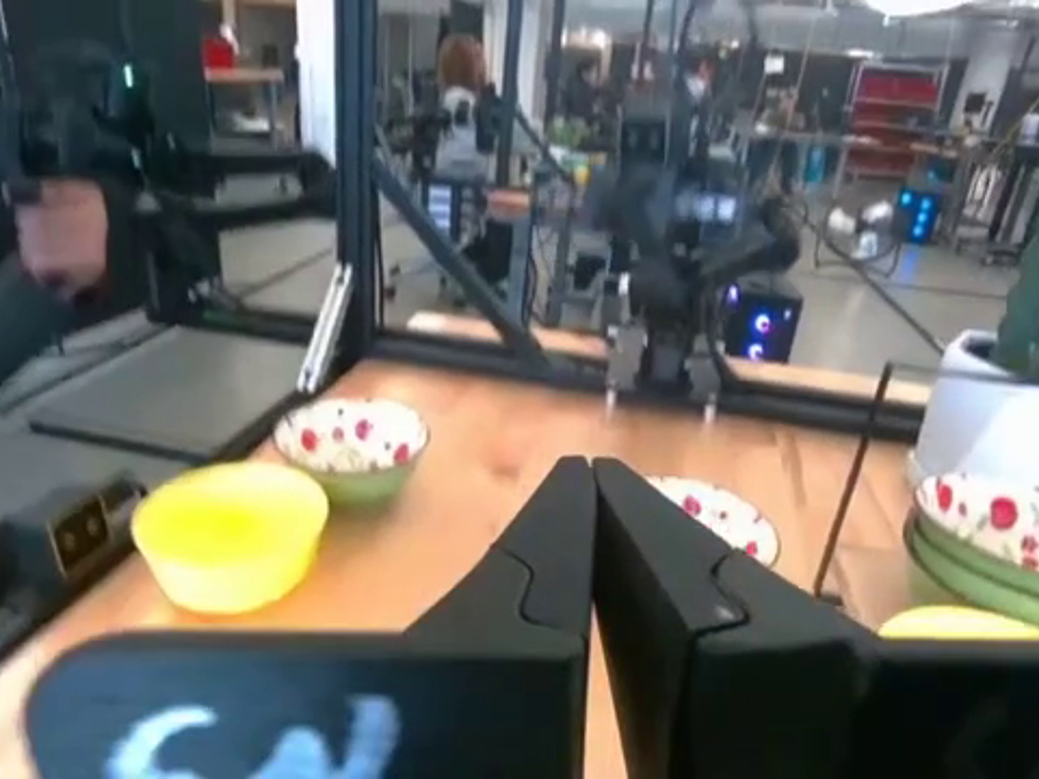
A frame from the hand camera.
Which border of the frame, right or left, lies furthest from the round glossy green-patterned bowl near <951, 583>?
left
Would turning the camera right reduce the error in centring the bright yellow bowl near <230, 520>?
no
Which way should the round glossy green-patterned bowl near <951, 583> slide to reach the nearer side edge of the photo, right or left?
right
